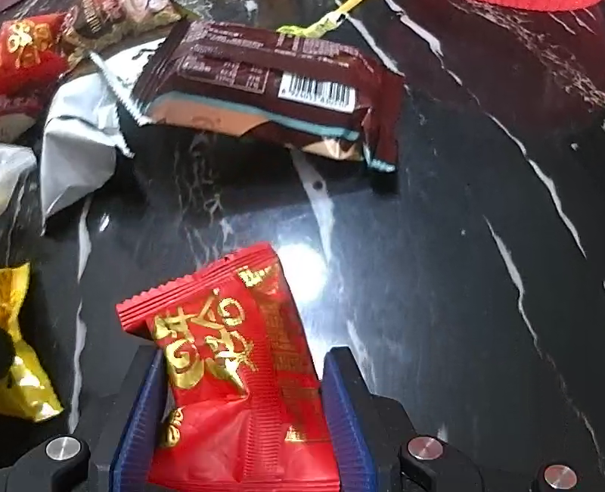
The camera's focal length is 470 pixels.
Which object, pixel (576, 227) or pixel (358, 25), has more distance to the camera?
Pixel (358, 25).

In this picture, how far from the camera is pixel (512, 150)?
16.6 cm.

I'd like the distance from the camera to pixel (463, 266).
14.2 cm.

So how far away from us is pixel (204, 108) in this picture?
15.8 cm.

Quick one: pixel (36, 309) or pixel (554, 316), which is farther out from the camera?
Pixel (36, 309).

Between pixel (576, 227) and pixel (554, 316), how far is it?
3.6 cm.

